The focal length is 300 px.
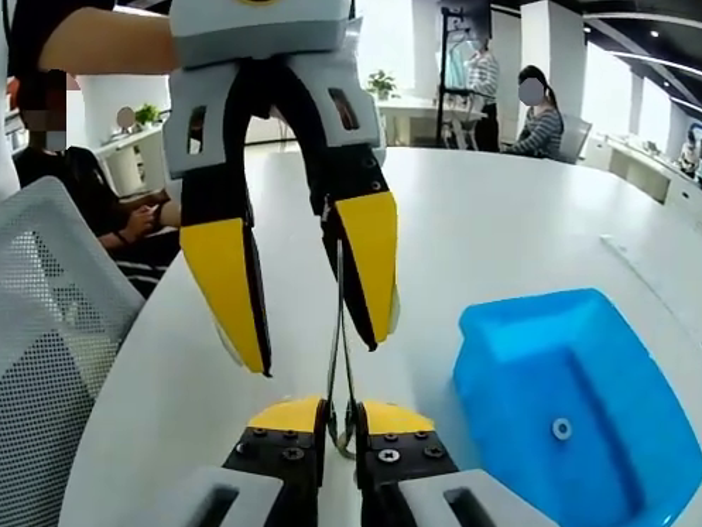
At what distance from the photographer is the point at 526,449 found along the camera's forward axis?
0.088 metres

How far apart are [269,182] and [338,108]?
40.9cm

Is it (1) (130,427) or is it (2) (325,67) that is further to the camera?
(1) (130,427)

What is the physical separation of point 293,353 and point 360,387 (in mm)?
52

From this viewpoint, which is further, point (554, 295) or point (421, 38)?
point (421, 38)

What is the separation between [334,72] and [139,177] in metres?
3.816

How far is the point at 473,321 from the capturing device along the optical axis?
0.472ft

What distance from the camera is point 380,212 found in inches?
3.76

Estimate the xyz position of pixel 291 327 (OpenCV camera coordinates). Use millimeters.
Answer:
(-44, 47, 214)

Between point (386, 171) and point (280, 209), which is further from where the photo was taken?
point (386, 171)

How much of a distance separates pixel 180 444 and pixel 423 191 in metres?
0.433

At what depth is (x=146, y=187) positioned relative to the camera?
274.7cm

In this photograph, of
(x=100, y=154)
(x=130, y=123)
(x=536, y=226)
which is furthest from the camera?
(x=130, y=123)

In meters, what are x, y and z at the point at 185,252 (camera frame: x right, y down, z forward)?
(-0.050, -0.004, 0.080)

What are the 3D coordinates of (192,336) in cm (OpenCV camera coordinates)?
(-12.1, 5.6, 20.1)

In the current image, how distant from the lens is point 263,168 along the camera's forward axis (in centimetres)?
56.6

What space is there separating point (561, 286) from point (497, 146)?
242.2 cm

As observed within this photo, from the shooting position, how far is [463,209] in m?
0.386

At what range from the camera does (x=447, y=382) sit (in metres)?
0.171

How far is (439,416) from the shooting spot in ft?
0.498

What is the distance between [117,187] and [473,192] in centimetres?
358.8

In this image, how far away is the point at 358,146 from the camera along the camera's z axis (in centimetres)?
10.2

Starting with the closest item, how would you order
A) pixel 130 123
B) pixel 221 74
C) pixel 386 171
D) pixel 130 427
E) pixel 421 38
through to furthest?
pixel 221 74, pixel 130 427, pixel 386 171, pixel 130 123, pixel 421 38
